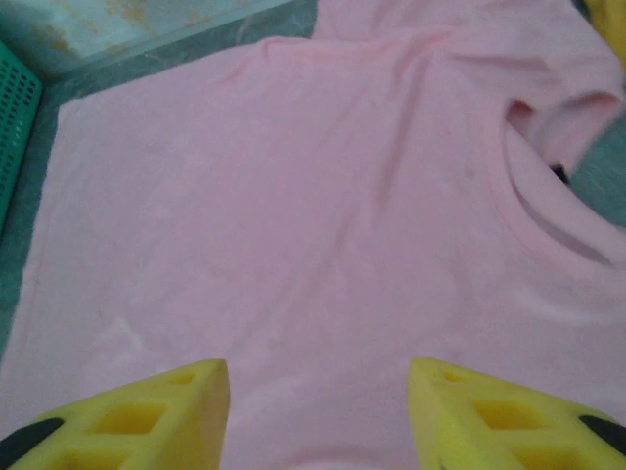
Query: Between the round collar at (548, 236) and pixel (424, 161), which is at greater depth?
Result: Pixel (424, 161) is the more distant one.
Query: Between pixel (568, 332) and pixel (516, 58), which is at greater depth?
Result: Pixel (516, 58) is the more distant one.
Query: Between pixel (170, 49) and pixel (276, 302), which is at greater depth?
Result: Pixel (170, 49) is the more distant one.
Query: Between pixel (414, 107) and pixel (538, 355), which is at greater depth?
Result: Pixel (414, 107) is the more distant one.
